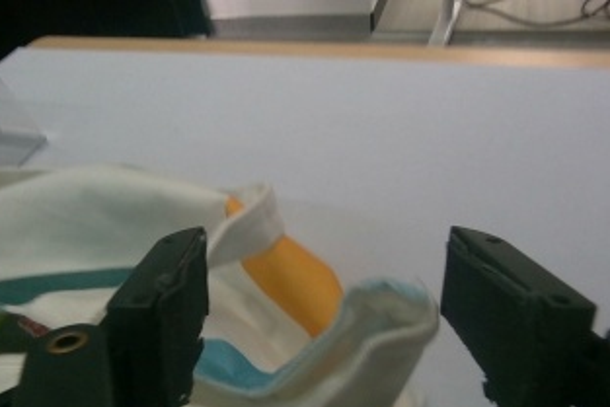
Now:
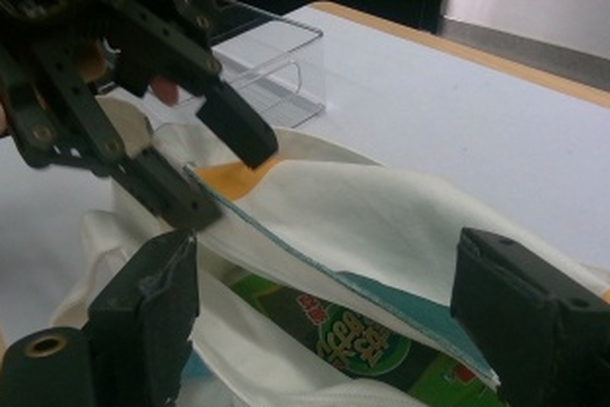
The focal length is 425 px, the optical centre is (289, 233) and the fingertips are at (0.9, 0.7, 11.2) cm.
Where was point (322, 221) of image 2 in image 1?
[17, 242]
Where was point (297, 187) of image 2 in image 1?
out of view
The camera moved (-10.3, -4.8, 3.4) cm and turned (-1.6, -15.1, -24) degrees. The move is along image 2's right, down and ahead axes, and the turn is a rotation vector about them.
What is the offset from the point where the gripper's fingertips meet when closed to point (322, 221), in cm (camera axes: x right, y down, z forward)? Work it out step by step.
In image 1: (17, 242)
Lens distortion: small
Without the rotation = (17, 242) rotated by (1.6, 15.1, 24) degrees = (171, 153)
Parallax in x = 171 - 322 = -151 px
Pixels from centre = 171 - 289 = -118 px
Depth = (focal length × move right - pixels from centre × move ahead) / parallax = (425 × (-10.3) - (-118) × 3.4) / (-151) = (-4377.5 - (-401.2)) / (-151) = -3976.3 / (-151) = 26.3 cm
Right of the camera = (x - centre x) × depth / focal length = (322 - 289) × 26.3 / 425 = 2.0 cm
Down from the camera = (y - centre y) × depth / focal length = (221 - 233) × 26.3 / 425 = -0.7 cm
Offset = (right, down, depth) - fingertips = (2.0, -0.7, 26.3) - (0.9, 0.7, 11.2) = (1.1, -1.4, 15.1) cm
Would closing now pinch that exact spot? no
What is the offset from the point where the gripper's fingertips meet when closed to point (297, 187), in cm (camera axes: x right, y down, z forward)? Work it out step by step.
In image 1: out of view, so can't triangulate
Depth by eye ≈ 26.3 cm
Right of the camera = (x - centre x) × depth / focal length = (297 - 289) × 26.3 / 425 = 0.5 cm
Down from the camera = (y - centre y) × depth / focal length = (187 - 233) × 26.3 / 425 = -2.8 cm
Offset = (right, down, depth) - fingertips = (0.5, -2.8, 26.3) - (0.9, 0.7, 11.2) = (-0.4, -3.5, 15.1) cm
Would closing now pinch that exact spot? no
